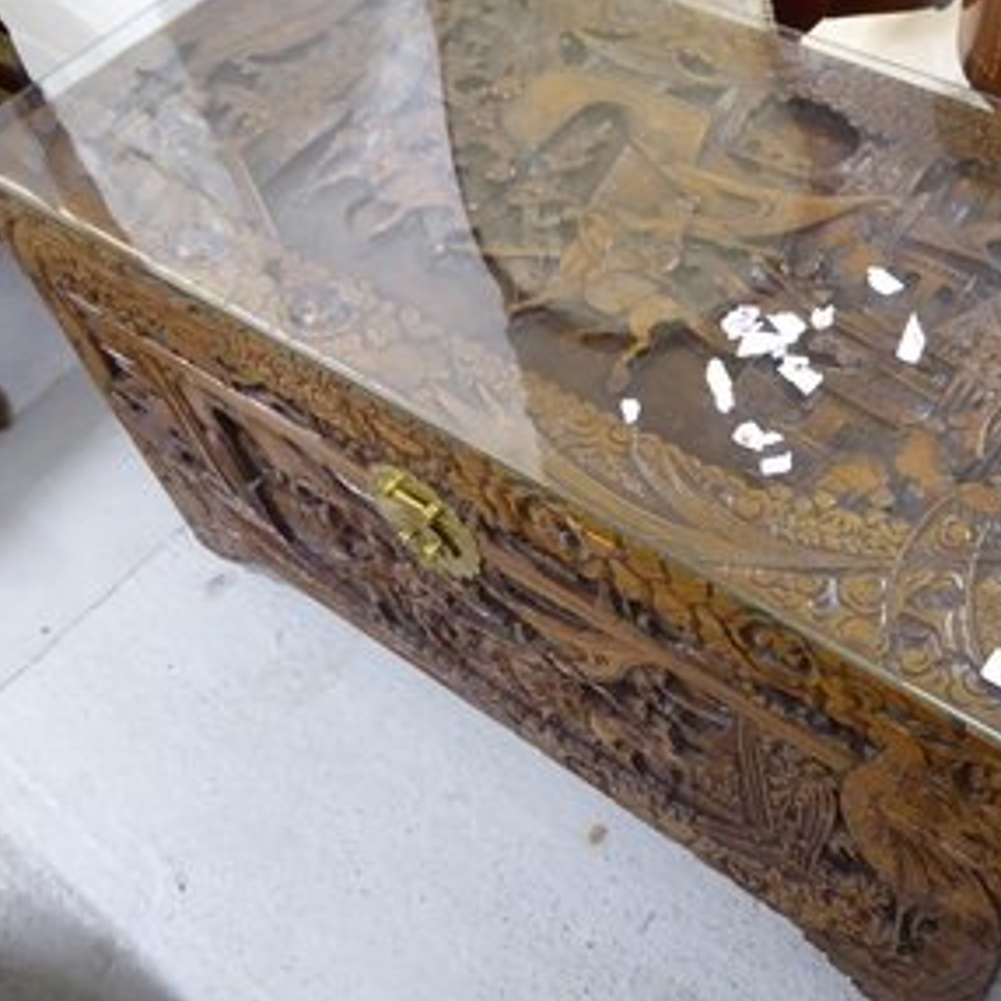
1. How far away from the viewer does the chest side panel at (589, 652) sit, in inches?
Roughly 42.9 in
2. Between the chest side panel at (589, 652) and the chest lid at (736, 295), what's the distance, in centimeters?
Roughly 27.4 cm
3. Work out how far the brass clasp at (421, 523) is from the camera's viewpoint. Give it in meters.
Roughly 1.099 m
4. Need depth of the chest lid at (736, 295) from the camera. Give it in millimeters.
Roughly 1058 mm
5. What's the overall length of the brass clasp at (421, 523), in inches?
Roughly 4.3 in
